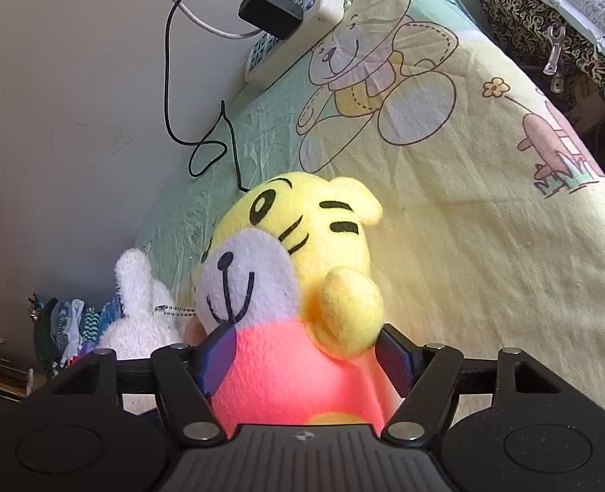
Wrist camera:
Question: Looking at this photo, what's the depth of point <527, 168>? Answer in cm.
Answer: 14.2

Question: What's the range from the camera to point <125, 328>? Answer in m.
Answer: 0.203

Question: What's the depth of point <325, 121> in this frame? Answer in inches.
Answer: 11.6

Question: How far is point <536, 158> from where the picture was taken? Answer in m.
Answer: 0.139

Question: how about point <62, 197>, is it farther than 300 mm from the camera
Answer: yes

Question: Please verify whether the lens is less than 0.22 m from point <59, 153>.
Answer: no

